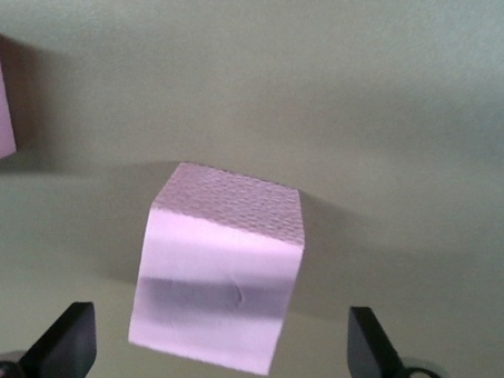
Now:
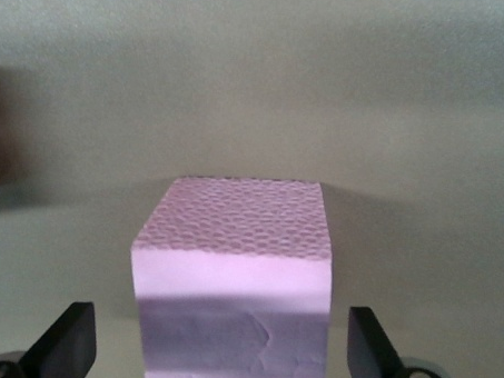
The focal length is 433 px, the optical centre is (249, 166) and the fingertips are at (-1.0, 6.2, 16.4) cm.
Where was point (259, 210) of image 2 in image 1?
[250, 200]
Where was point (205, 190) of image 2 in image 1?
[206, 176]
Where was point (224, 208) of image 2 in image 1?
[222, 193]
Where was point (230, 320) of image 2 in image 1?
[214, 279]
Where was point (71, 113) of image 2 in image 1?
[99, 99]
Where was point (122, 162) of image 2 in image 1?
[136, 145]
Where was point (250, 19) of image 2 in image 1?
[264, 48]
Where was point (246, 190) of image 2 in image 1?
[239, 183]
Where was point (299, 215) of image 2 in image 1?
[281, 210]
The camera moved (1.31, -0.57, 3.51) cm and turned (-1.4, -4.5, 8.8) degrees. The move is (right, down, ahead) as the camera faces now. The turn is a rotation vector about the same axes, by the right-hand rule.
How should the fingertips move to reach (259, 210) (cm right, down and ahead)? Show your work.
In image 1: (250, 200)
Lens distortion: small
Without the rotation = (250, 200) rotated by (1.4, 4.5, -8.8) degrees = (288, 186)
Parallax in x = 288 - 259 = 29 px
Pixels from centre = 288 - 249 = 39 px
Depth = (focal length * move right - pixels from centre * move ahead) / parallax = (433 * 1.31 - 39 * 3.51) / 29 = (567.23 - 136.89) / 29 = 430.34 / 29 = 14.8 cm
Right of the camera = (x - centre x) * depth / focal length = (259 - 249) * 14.8 / 433 = 0.3 cm
Down from the camera = (y - centre y) * depth / focal length = (210 - 166) * 14.8 / 433 = 1.5 cm
Offset = (right, down, depth) - fingertips = (0.3, 1.5, 14.8) - (-1.0, 6.2, 16.4) = (1.3, -4.7, -1.6) cm
Would closing now pinch that exact spot? no
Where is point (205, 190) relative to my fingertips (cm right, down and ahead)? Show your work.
In image 1: (206, 176)
Lens distortion: small
Without the rotation = (206, 176) rotated by (1.4, 4.5, -8.8) degrees = (241, 169)
Parallax in x = 241 - 205 = 36 px
Pixels from centre = 241 - 249 = -8 px
Depth = (focal length * move right - pixels from centre * move ahead) / parallax = (433 * 1.31 - (-8) * 3.51) / 36 = (567.23 - (-28.08)) / 36 = 595.31 / 36 = 16.5 cm
Right of the camera = (x - centre x) * depth / focal length = (205 - 249) * 16.5 / 433 = -1.7 cm
Down from the camera = (y - centre y) * depth / focal length = (190 - 166) * 16.5 / 433 = 0.9 cm
Offset = (right, down, depth) - fingertips = (-1.7, 0.9, 16.5) - (-1.0, 6.2, 16.4) = (-0.7, -5.3, 0.1) cm
Would closing now pinch that exact spot? no
